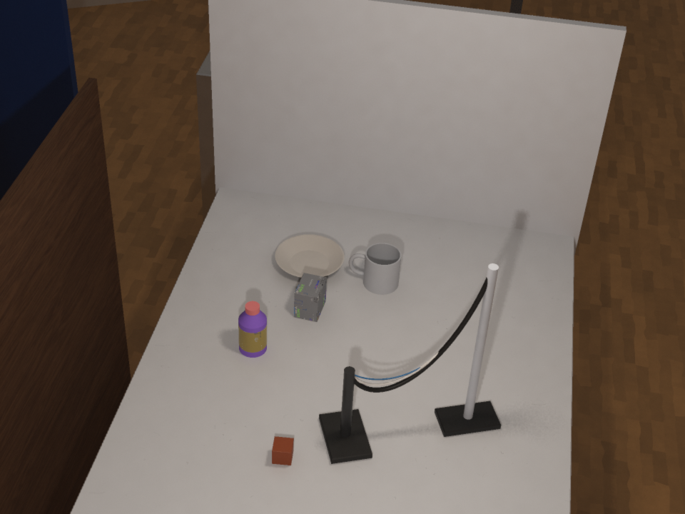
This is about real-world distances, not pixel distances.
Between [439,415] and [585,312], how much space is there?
1585mm

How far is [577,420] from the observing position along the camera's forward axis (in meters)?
3.22

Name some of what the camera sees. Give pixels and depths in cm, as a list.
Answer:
- block (282, 450): 202.8 cm
- mug (379, 268): 239.2 cm

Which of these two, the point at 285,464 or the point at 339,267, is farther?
the point at 339,267

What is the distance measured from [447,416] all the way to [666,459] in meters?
1.25

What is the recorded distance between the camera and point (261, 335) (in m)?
2.24

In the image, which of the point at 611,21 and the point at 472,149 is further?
the point at 611,21

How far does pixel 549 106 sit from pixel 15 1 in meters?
1.52

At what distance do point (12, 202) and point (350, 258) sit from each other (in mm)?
738

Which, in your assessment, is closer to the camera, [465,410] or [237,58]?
[465,410]

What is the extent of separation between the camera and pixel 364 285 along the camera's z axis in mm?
2455

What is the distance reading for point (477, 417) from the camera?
214.5cm

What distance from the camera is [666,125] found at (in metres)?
4.54

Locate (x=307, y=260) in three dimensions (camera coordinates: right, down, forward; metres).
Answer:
(-0.080, 0.009, 2.515)

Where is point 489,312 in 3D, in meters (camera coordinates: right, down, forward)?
(0.267, 0.100, 1.961)

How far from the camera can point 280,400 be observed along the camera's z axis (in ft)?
7.14

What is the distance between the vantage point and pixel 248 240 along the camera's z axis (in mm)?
2570

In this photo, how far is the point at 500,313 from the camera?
2410mm
